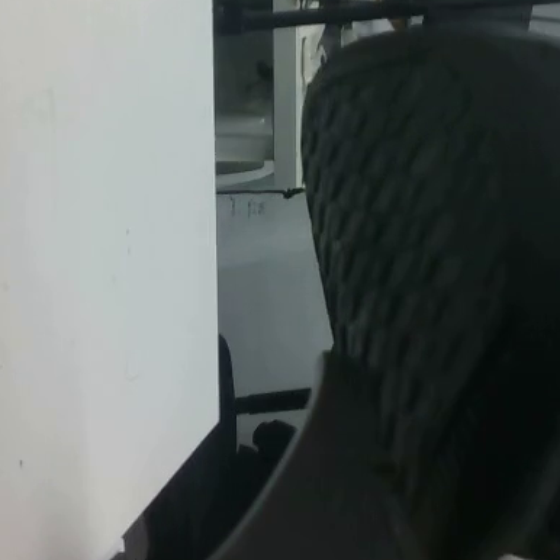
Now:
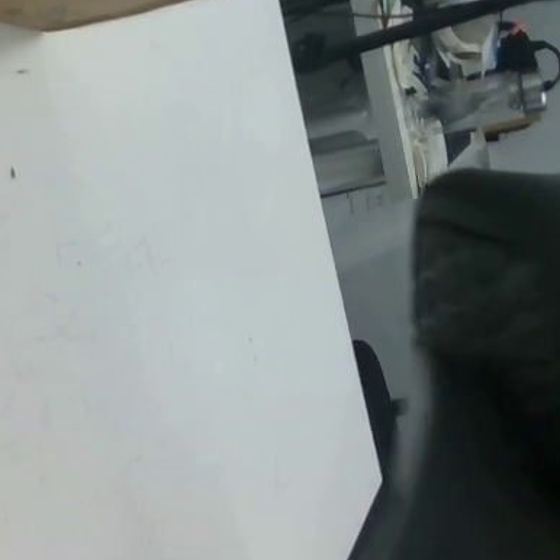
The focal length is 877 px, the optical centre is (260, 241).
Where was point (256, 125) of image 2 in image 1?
[169, 43]
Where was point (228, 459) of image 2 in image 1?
[86, 328]
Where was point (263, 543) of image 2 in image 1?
[102, 419]
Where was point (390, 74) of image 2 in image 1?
[298, 64]
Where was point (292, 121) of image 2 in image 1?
[202, 57]
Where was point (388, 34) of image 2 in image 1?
[303, 15]
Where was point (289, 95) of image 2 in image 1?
[204, 32]
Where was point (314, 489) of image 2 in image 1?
[157, 395]
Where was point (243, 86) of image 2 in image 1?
[164, 2]
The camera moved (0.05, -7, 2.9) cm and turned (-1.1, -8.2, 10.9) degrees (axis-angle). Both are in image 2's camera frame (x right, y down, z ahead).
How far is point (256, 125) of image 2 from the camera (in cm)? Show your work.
In image 1: (169, 43)
Lens distortion: small
Without the rotation = (169, 43) rotated by (1.1, 8.2, -10.9) degrees = (257, 36)
Parallax in y = 36 - 125 = -89 px
Pixels from centre = 36 - 241 = -205 px
Depth = (focal length · move down - pixels from centre · move ahead) / parallax = (877 · (-7) - (-205) · 2.9) / (-89) = (-6139 - (-594.5)) / (-89) = -5544.5 / (-89) = 62.3 cm
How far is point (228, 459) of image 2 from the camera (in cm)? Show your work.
In image 1: (86, 328)
Lens distortion: small
Without the rotation = (86, 328) rotated by (1.1, 8.2, -10.9) degrees = (231, 329)
Parallax in y = 329 - 459 = -130 px
Pixels from centre = 329 - 241 = 88 px
Depth = (focal length · move down - pixels from centre · move ahead) / parallax = (877 · (-7) - 88 · 2.9) / (-130) = (-6139 - 255.2) / (-130) = -6394.2 / (-130) = 49.2 cm
